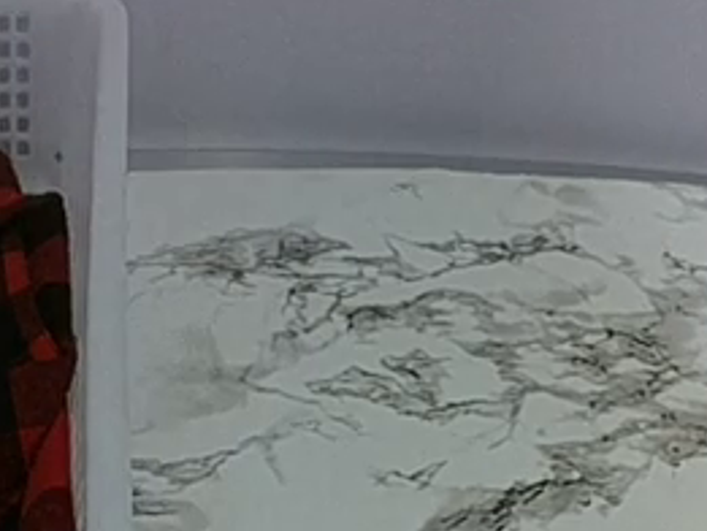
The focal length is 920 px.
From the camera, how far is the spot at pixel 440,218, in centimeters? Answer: Maybe 54 centimeters.
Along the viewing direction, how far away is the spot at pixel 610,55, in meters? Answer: Maybe 0.55 meters.
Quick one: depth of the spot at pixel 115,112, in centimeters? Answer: Roughly 38 centimeters.
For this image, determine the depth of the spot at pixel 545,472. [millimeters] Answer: Close to 420 millimeters.
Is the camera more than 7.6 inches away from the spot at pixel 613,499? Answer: yes
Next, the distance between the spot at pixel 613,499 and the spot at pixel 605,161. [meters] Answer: It's about 0.29 meters.
